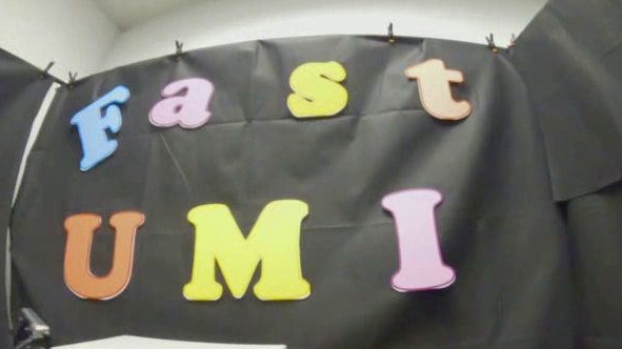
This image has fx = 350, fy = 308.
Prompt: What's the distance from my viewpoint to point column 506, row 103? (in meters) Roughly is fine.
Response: 0.94 m

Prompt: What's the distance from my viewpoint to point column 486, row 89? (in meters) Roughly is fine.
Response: 0.96 m

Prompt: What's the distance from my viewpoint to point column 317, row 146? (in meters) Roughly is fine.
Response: 0.98 m

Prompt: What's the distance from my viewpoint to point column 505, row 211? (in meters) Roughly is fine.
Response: 0.80 m

